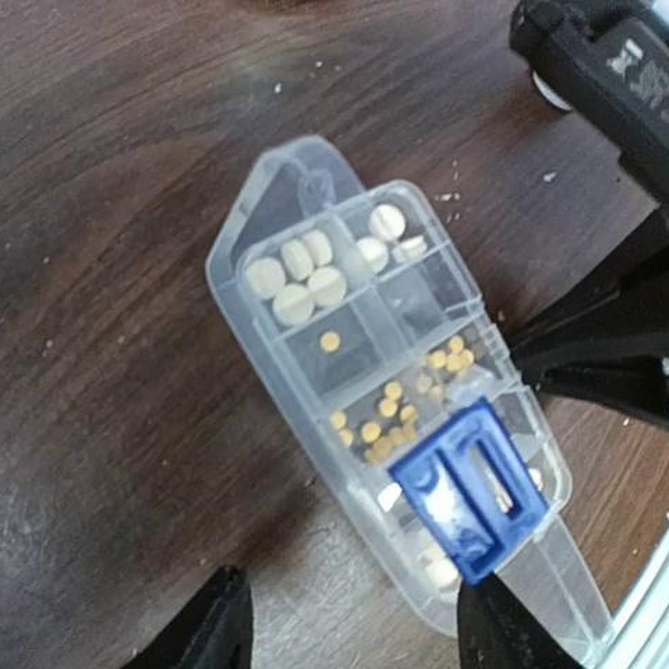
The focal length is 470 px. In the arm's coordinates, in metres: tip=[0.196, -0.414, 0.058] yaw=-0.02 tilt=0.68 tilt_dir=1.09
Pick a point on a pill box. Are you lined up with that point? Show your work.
Pill box: at (374, 368)
Spot straight below the gripper: (304, 542)
Error right in the picture: about 0.019 m
Error up in the picture: about 0.054 m
Picture right, in the arm's axes = (cos(yaw), sin(yaw)) = (cos(-0.02), sin(-0.02)) = (1.000, -0.020)
Picture up, in the arm's axes = (-sin(yaw), cos(yaw)) = (0.020, 1.000)
Move = error right * picture right + error up * picture up = 0.019 * (1.000, -0.020) + 0.054 * (0.020, 1.000) = (0.020, 0.054) m
Goal = tip + move = (0.196, -0.414) + (0.020, 0.054) = (0.216, -0.360) m
Length of the move = sqrt(0.020^2 + 0.054^2) = 0.058 m
Lined up (within 0.02 m)? 0.058 >= 0.02, so no
